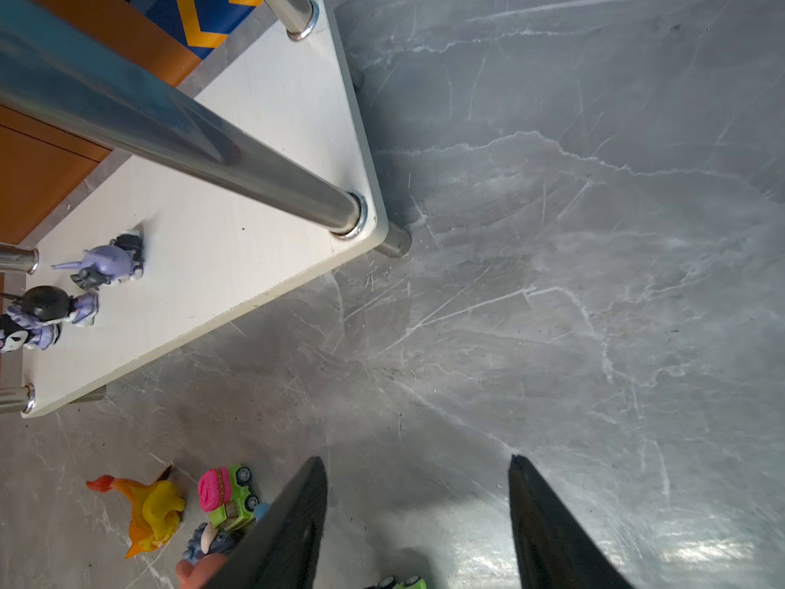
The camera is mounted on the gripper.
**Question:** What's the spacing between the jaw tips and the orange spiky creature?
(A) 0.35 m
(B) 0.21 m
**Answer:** A

